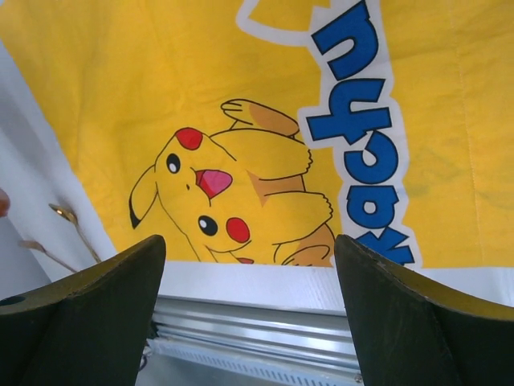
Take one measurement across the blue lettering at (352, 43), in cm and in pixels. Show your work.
True size ≈ 4.0 cm
Endpoints: (337, 19), (366, 66)
Size in pixels = √((366 - 337)² + (66 - 19)²) = 55 px
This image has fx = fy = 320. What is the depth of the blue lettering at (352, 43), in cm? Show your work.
Depth = focal length × true size / size in pixels = 320 × 4.0 / 55 = 23.3 cm
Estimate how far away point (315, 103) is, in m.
0.26
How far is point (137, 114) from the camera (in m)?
0.36
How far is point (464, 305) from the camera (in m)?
0.07
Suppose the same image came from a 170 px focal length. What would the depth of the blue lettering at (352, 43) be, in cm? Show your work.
Depth = focal length × true size / size in pixels = 170 × 4.0 / 55 = 12.4 cm
